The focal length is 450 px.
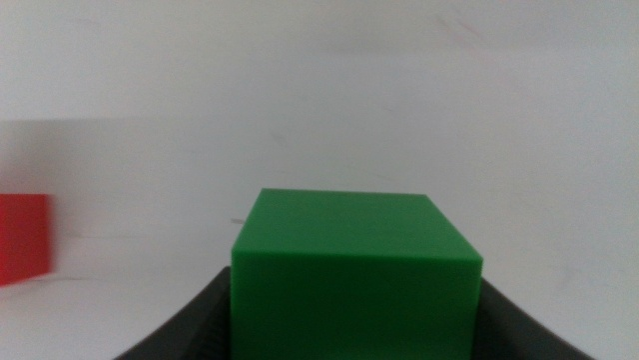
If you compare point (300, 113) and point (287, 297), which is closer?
point (287, 297)

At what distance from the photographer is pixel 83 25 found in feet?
0.957

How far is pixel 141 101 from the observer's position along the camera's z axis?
0.948ft

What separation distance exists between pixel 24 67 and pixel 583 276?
37.9 cm

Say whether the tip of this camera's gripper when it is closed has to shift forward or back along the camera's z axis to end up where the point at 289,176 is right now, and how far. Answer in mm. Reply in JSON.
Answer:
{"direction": "forward", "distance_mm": 169}

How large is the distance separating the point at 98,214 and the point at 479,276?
251 mm

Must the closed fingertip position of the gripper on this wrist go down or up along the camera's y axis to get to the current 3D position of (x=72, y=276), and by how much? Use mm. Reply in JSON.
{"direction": "down", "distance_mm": 27}

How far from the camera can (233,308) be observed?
9.7 centimetres

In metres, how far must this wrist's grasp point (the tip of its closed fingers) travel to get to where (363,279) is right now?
0.014

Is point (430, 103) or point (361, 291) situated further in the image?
point (430, 103)

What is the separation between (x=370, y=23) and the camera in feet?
0.958

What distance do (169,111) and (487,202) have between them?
0.210 metres

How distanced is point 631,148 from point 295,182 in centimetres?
21.5

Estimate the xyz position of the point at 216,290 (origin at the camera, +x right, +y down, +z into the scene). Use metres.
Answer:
(-0.022, 0.024, 0.101)

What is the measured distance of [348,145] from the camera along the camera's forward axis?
0.946 ft

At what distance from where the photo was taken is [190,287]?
0.284 m

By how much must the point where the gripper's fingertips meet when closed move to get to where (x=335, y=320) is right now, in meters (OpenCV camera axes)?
(-0.002, 0.001, -0.009)

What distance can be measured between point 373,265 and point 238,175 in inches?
7.52

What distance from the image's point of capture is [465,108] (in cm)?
28.9

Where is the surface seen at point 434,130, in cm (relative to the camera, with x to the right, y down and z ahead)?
(7.8, -3.3, 28.9)

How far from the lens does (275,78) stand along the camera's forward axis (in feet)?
0.952

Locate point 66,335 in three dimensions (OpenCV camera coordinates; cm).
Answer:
(-15.3, 9.5, 28.2)

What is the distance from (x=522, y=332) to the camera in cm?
8.4

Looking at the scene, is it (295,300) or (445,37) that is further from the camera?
(445,37)

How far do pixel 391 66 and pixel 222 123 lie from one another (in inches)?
4.53
